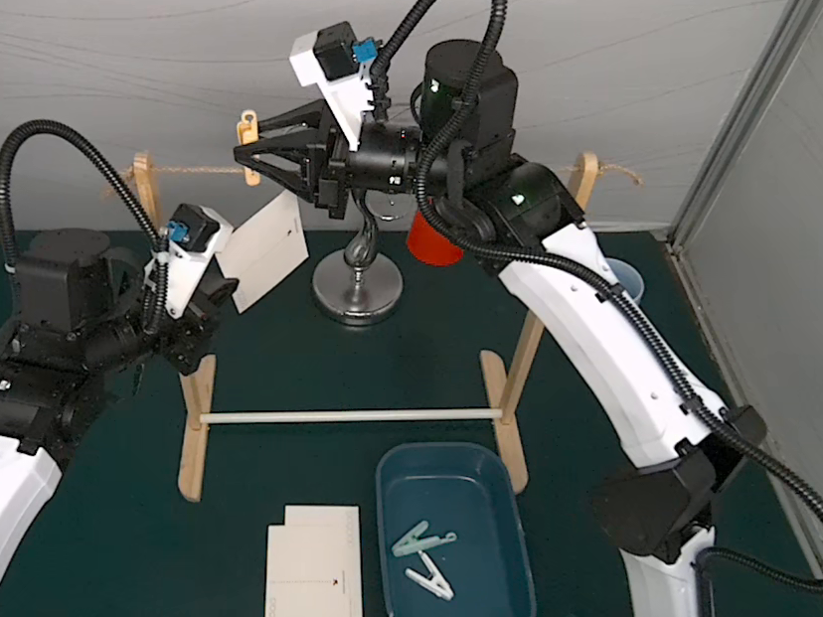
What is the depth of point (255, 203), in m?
0.66
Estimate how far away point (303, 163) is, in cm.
59.3
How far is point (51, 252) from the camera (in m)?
0.52
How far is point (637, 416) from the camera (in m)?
0.52
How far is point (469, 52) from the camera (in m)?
0.55
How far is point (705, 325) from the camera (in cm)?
116.6
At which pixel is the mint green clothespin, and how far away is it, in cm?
(409, 544), 87.9 cm
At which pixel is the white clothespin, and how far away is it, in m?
(435, 582), 0.856 m
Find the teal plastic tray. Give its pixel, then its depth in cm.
(464, 490), 94.1 cm
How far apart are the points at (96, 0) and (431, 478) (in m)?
0.76
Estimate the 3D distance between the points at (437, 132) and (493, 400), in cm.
56.4
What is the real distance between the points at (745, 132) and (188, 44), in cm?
82.9
